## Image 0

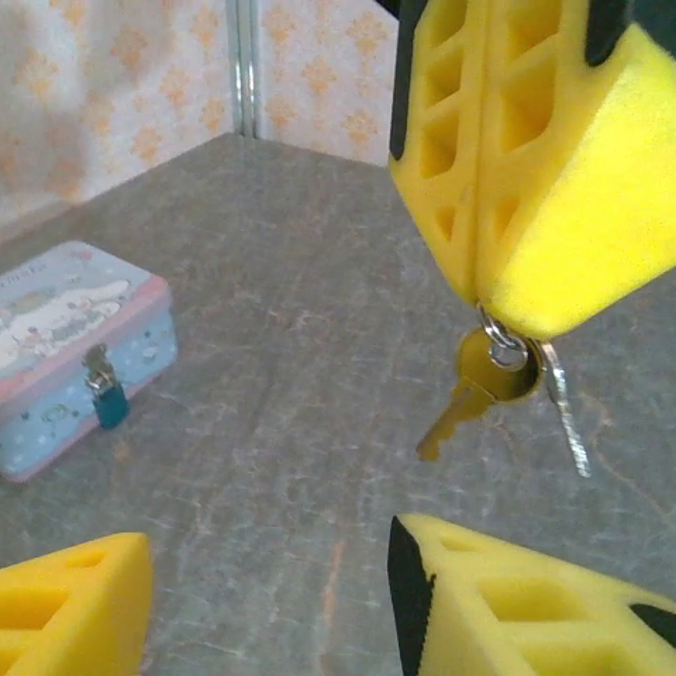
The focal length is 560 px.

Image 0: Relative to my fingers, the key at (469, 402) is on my right.
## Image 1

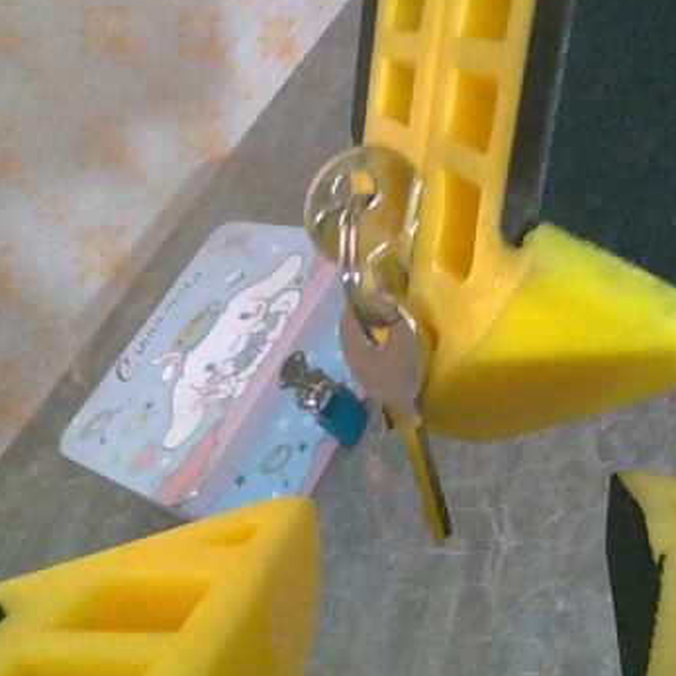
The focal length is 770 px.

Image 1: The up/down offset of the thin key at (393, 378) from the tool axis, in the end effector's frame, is 16mm up.
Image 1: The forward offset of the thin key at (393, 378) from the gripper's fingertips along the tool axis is 5mm.
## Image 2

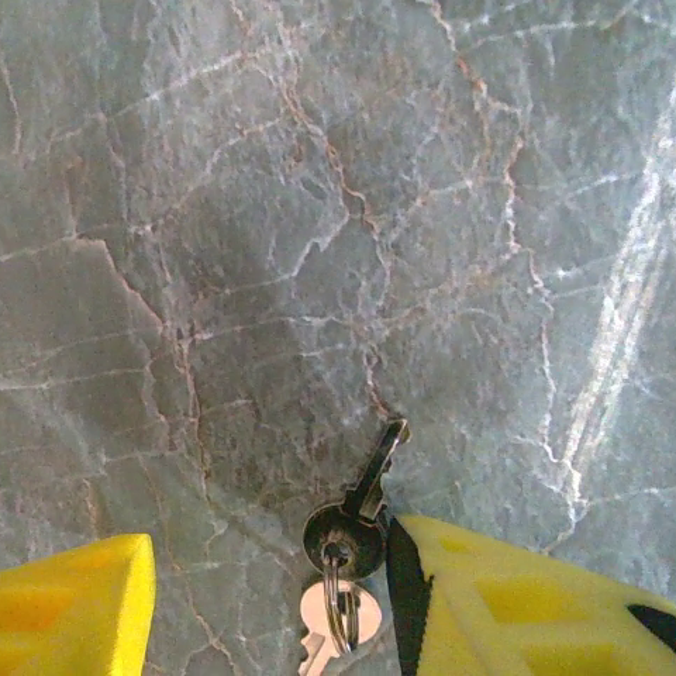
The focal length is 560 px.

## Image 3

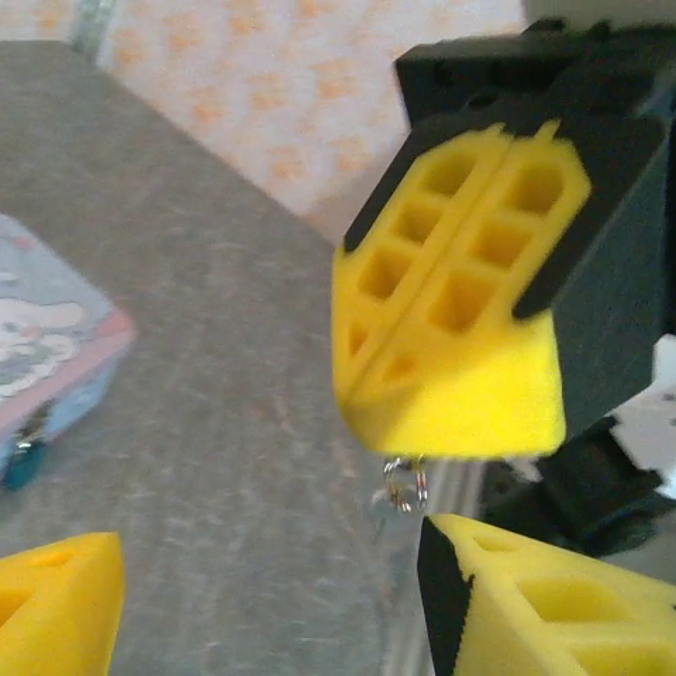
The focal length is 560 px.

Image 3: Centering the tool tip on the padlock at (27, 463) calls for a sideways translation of 136mm to the left.
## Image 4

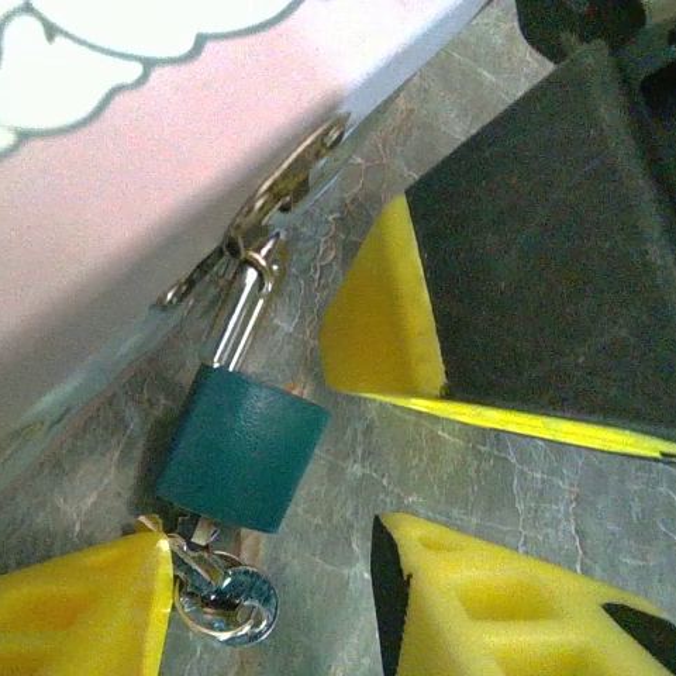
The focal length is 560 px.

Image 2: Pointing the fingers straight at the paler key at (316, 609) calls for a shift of 9mm to the right and 15mm down.
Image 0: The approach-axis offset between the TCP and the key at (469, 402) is 11mm.
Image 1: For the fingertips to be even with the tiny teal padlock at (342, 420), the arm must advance 275mm.
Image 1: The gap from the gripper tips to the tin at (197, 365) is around 369mm.
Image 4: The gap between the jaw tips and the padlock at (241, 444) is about 17mm.
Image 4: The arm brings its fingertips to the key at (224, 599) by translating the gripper 8mm to the left, 9mm down and 4mm back.
